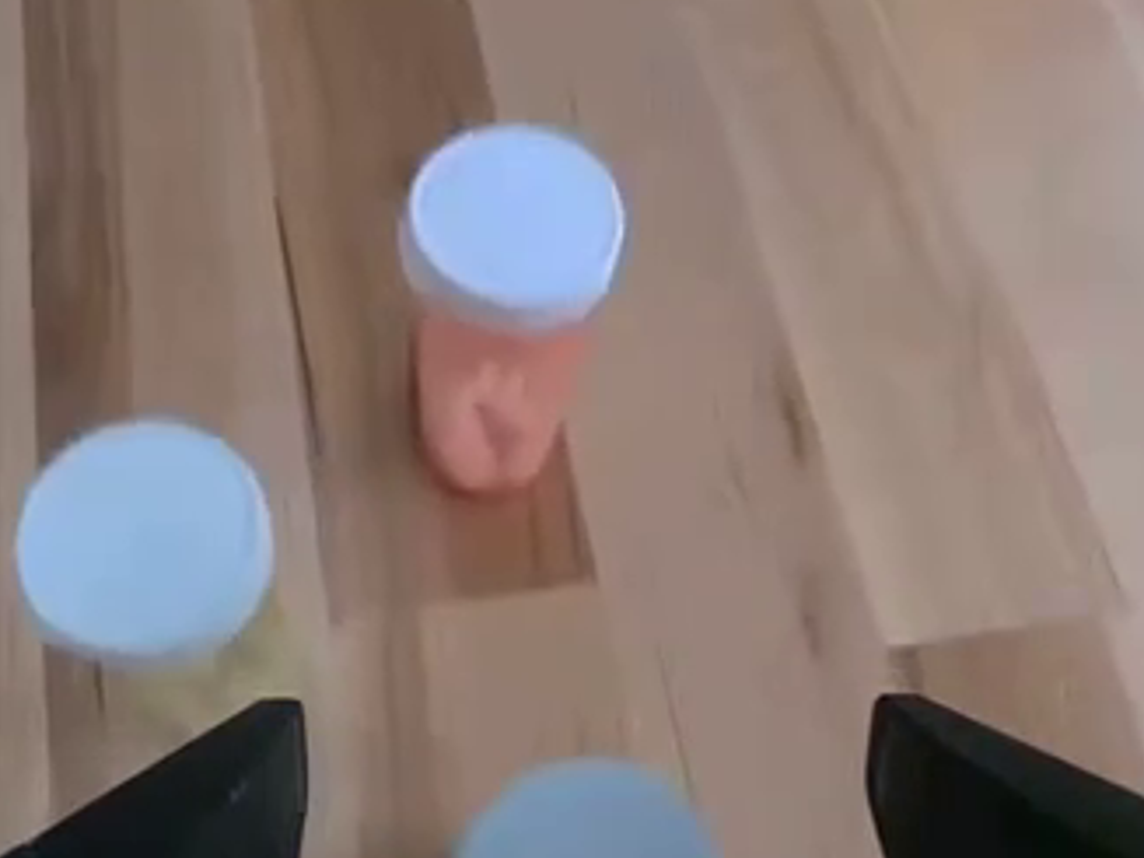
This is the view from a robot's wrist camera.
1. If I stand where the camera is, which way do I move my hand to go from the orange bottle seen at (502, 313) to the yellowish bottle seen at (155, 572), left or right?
left
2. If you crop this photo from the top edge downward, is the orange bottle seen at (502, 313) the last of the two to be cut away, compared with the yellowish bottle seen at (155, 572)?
no
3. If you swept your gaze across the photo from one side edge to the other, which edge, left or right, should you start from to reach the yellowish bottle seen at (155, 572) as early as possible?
left
